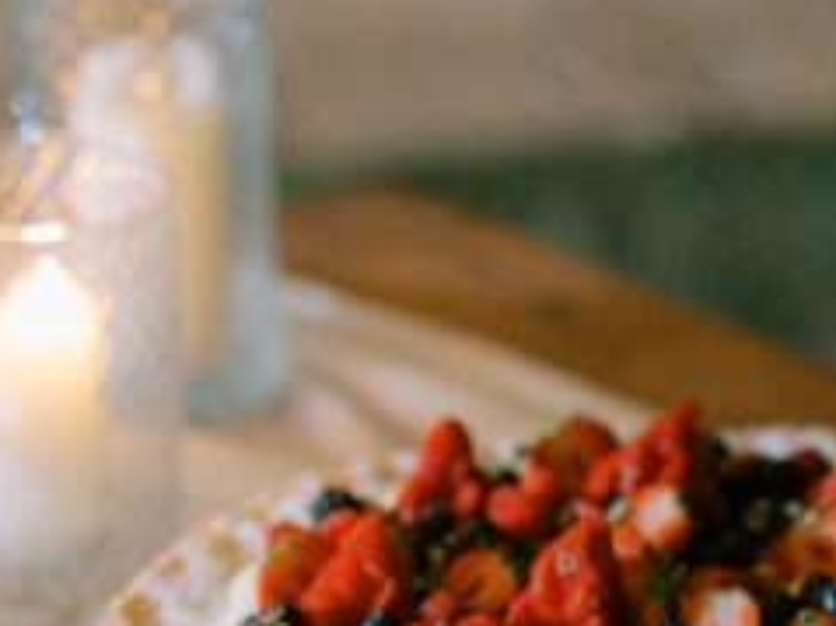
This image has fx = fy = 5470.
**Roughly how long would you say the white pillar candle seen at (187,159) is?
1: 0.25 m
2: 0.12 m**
2: 0.12 m

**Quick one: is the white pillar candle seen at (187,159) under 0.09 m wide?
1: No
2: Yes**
2: Yes

